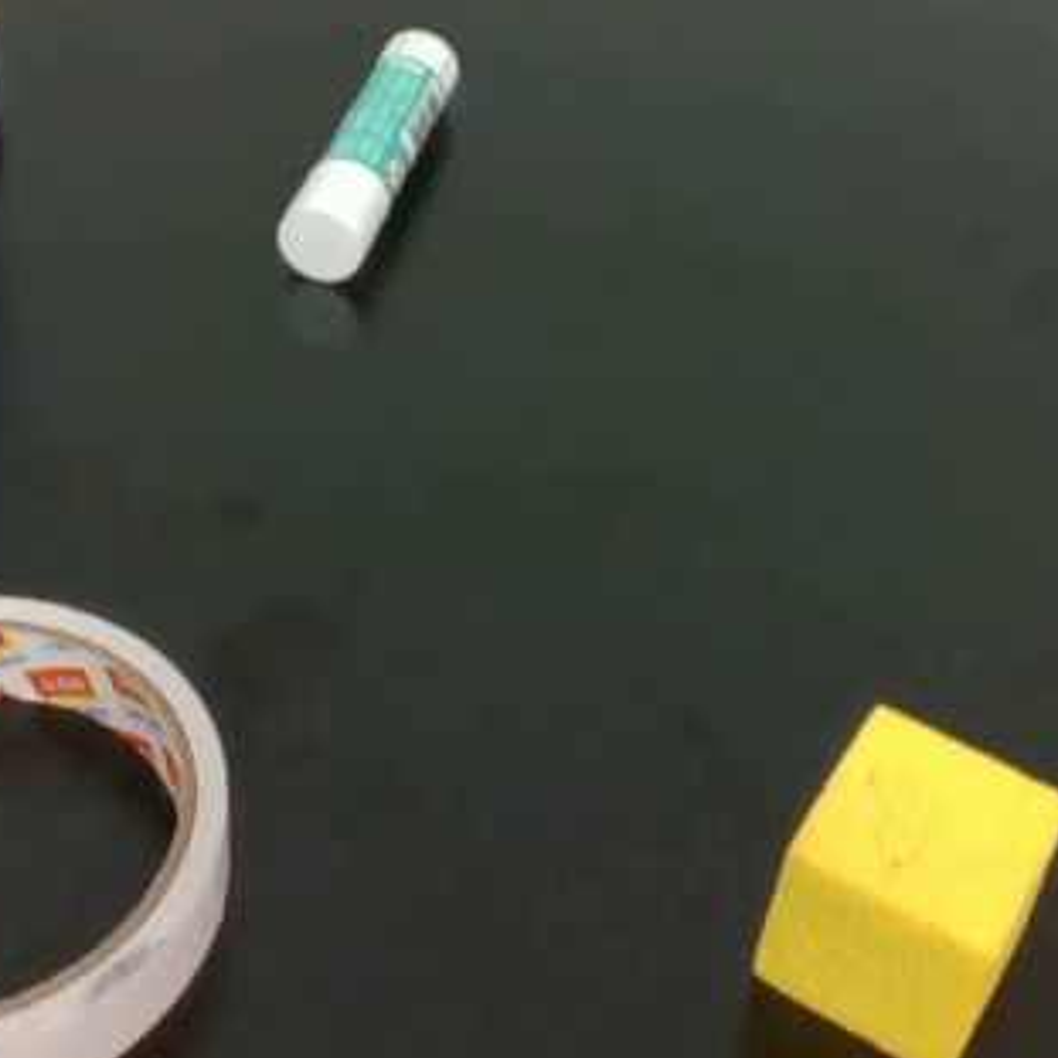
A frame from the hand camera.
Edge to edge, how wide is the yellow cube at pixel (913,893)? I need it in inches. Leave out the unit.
1.5
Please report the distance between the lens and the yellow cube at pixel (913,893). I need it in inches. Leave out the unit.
13.1
